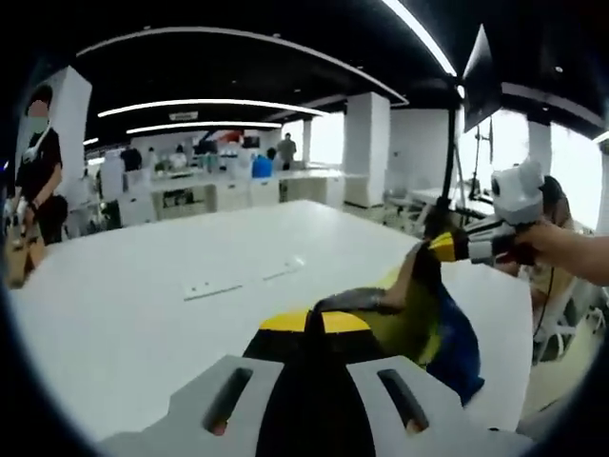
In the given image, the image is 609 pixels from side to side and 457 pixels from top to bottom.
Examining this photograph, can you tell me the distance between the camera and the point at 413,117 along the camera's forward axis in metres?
4.04

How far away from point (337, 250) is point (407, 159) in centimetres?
465.7

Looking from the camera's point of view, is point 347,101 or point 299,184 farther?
point 347,101

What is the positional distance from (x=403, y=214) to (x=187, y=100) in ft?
16.82

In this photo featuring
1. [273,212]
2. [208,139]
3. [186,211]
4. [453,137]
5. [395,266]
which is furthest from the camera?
[208,139]

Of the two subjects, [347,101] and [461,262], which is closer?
[461,262]

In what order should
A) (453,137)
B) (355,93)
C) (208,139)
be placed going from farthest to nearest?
(208,139) → (355,93) → (453,137)

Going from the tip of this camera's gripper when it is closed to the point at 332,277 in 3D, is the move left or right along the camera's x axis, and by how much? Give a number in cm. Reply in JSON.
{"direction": "right", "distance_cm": 4.7}

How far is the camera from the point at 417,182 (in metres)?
4.19

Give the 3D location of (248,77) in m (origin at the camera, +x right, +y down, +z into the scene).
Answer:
(-1.301, -2.973, 3.144)

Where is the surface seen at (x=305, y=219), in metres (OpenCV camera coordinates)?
(-0.030, -0.023, 0.848)

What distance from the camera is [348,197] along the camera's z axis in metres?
4.32

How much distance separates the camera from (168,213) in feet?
10.44

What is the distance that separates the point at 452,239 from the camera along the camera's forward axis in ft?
0.69

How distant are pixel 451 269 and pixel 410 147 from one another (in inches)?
185.17

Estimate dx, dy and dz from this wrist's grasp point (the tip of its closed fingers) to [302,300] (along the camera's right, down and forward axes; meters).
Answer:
(-0.018, 0.093, 0.241)

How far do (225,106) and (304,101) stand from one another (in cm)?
230.4

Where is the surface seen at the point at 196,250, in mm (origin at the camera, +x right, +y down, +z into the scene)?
(-339, 76, 515)

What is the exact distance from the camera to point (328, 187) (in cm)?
309.0

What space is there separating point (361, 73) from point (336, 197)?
235.8 cm

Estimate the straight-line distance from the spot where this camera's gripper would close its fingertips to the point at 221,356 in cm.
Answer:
20.9

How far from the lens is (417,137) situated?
4061 mm

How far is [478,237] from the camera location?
0.607ft

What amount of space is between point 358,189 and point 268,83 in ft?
10.14

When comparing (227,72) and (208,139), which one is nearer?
(227,72)

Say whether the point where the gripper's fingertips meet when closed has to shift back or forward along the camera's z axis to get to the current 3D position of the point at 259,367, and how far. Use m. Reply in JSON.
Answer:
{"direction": "back", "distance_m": 0.068}

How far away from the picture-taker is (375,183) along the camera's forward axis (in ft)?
13.82
